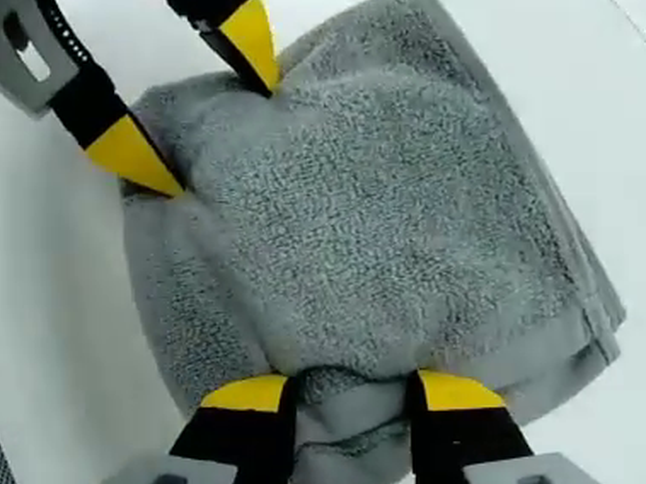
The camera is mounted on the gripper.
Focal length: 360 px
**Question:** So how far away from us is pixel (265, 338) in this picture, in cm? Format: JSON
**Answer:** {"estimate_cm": 12.4}

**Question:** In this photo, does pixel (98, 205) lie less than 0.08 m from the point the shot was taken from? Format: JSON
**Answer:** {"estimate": false}

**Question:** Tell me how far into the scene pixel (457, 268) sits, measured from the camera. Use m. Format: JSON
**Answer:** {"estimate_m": 0.121}

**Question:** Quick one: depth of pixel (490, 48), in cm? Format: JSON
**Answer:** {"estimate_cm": 17.5}

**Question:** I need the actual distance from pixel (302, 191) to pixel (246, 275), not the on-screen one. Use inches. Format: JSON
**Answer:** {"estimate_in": 1.4}

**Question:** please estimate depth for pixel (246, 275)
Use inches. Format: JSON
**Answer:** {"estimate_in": 5.0}

